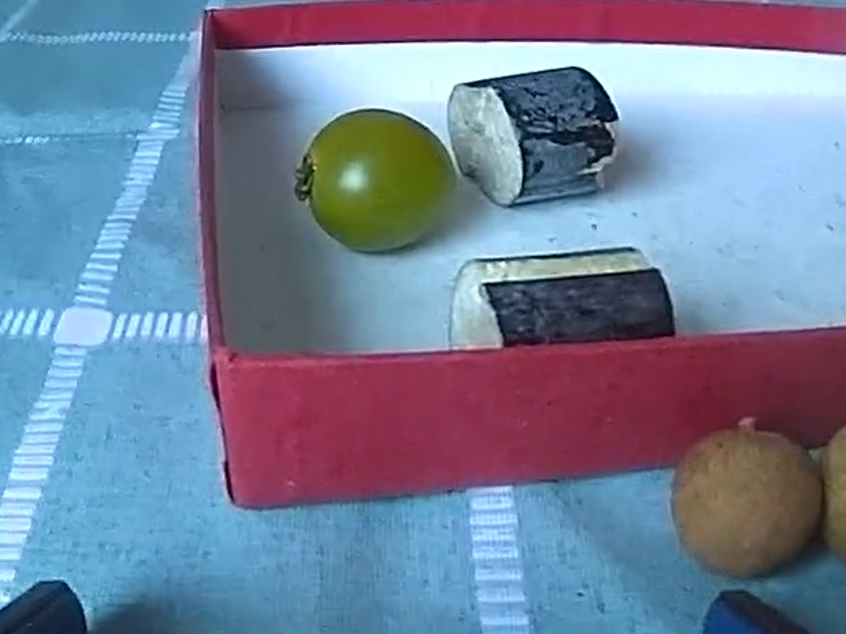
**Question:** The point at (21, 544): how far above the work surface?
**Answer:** Its height is 0.0cm.

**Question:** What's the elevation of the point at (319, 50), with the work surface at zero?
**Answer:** Its height is 2.0cm.

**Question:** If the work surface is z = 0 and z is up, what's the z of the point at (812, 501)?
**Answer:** It's 1.7cm up.

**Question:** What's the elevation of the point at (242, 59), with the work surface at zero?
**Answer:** Its height is 2.0cm.

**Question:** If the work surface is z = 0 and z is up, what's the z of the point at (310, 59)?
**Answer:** Its height is 1.8cm.

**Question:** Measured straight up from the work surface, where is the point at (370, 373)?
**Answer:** It's 3.1cm up.

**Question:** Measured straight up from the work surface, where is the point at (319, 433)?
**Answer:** Its height is 1.9cm.

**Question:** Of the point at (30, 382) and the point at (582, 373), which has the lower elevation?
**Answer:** The point at (30, 382) is lower.

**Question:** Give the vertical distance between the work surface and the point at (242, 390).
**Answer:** Its height is 2.9cm.

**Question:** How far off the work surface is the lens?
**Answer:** The camera is at 12.8cm.

